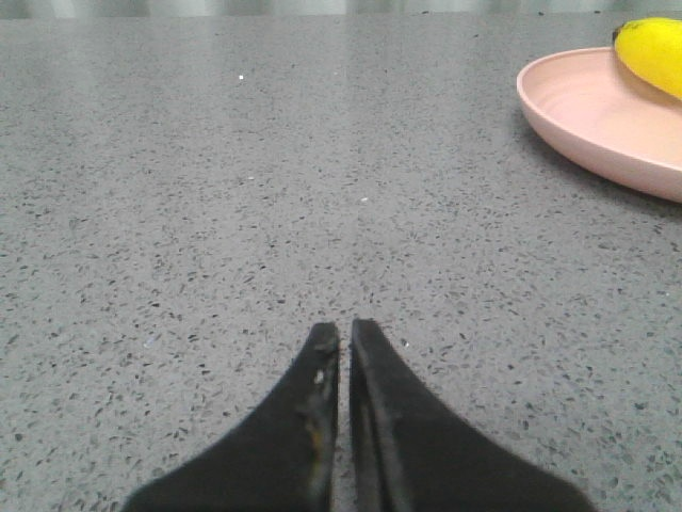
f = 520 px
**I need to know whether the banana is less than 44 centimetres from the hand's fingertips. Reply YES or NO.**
YES

